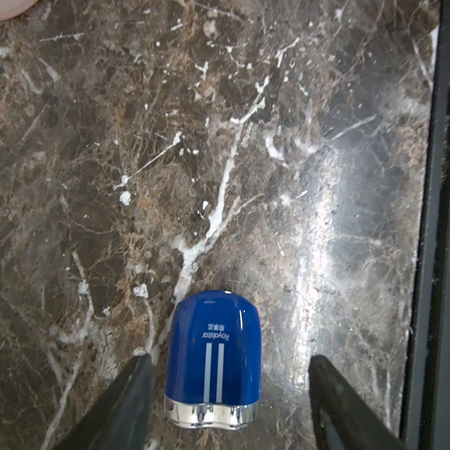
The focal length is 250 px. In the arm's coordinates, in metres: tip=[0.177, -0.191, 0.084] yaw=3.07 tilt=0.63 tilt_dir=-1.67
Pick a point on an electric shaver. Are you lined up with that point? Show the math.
Electric shaver: pixel (214, 359)
Spot straight below the gripper: (227, 333)
Error right in the picture ≈ -0.007 m
Error up in the picture ≈ -0.013 m
Picture right, in the arm's axes = (cos(yaw), sin(yaw)) = (cos(3.07), sin(3.07)) = (-0.997, 0.072)
Picture up, in the arm's axes = (-sin(yaw), cos(yaw)) = (-0.072, -0.997)
Move = error right * picture right + error up * picture up = -0.007 * (-0.997, 0.072) + (-0.013) * (-0.072, -0.997) = (0.008, 0.012) m
Target = tip + move = (0.177, -0.191) + (0.008, 0.012) = (0.185, -0.179) m
Length of the move = sqrt(0.008^2 + 0.012^2) = 0.014 m
Lined up (within 0.02 m)? 0.014 < 0.02, so yes
